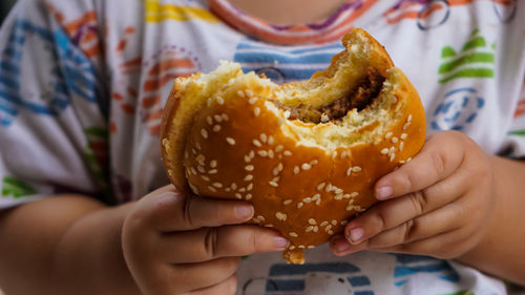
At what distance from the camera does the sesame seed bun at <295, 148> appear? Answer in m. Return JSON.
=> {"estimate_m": 0.238}
